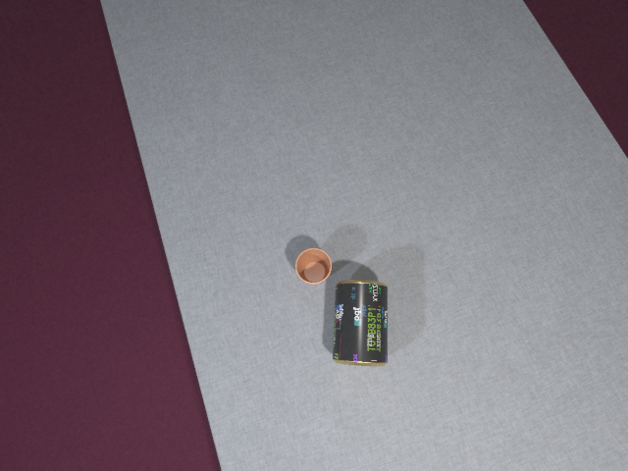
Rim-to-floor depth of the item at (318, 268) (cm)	4.9
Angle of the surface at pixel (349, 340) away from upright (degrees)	64
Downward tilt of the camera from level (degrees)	74
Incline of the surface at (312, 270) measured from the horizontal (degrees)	0
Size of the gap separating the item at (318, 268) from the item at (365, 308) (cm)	1.5
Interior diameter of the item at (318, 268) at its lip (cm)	4.8
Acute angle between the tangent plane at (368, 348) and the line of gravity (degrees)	77
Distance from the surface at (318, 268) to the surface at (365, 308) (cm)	11.6
